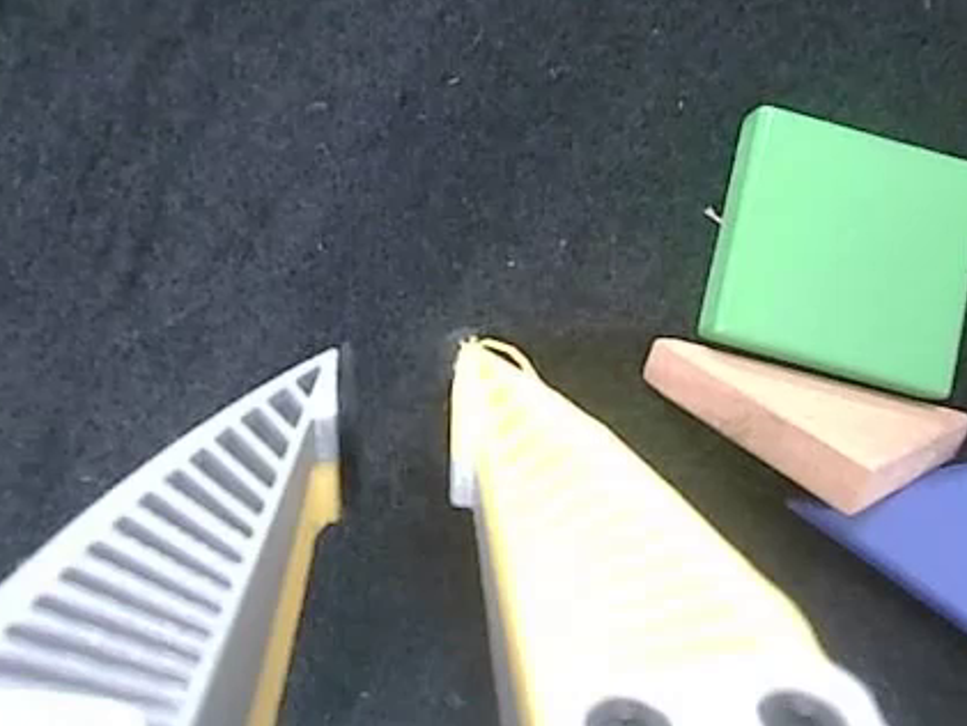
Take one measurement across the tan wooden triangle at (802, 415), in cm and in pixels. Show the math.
Physical size ~ 1.5 cm
Edge pixels: (787, 477), (813, 375)
Size in the image = sqrt((813 - 787)**2 + (477 - 375)**2) = 105 px
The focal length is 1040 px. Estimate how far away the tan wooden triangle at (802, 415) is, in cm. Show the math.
Depth = focal length * physical size / size in the image = 1040 * 1.5 / 105 = 14.9 cm
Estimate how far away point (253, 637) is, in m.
0.094
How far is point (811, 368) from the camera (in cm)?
14.5
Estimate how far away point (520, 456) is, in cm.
11.3
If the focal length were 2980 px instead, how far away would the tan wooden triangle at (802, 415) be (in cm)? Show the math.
Depth = focal length * physical size / size in the image = 2980 * 1.5 / 105 = 42.6 cm
